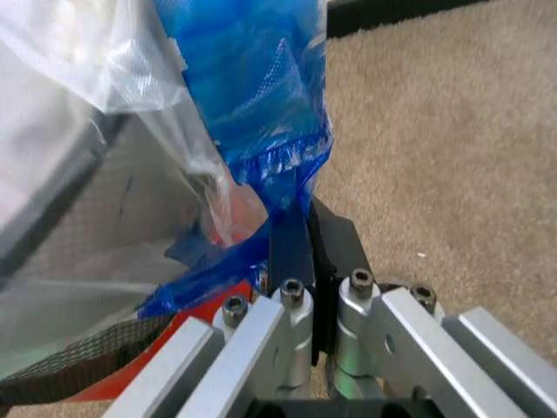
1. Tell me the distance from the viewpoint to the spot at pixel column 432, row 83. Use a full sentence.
The estimated depth of the spot at pixel column 432, row 83 from the camera is 401 millimetres.
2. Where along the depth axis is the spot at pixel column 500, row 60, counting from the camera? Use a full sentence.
In this image, the depth of the spot at pixel column 500, row 60 is roughly 393 millimetres.
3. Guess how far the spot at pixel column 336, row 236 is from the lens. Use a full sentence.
The spot at pixel column 336, row 236 sits 105 millimetres from the camera.
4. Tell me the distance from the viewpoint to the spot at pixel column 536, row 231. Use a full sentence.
From where the picture was taken, the spot at pixel column 536, row 231 is about 302 millimetres away.
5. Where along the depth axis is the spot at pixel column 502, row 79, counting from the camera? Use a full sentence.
Judging by eye, the spot at pixel column 502, row 79 is 382 millimetres from the camera.
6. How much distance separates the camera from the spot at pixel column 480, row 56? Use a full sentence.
Looking through the camera, the spot at pixel column 480, row 56 is about 402 millimetres away.
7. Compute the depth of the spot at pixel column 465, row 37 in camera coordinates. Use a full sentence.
Along the camera's viewing axis, the spot at pixel column 465, row 37 is 420 millimetres out.
